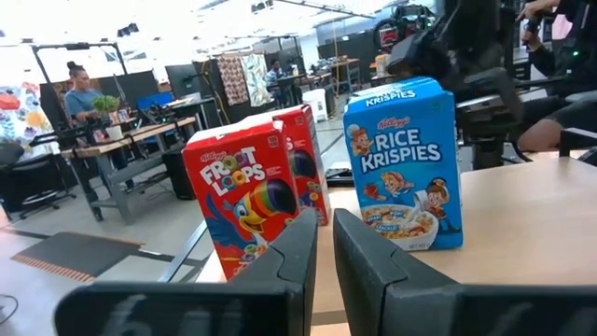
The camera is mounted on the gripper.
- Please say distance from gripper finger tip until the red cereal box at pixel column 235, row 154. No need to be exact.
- 12cm
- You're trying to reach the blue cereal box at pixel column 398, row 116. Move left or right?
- right
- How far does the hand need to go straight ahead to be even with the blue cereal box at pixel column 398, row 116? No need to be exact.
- 11cm
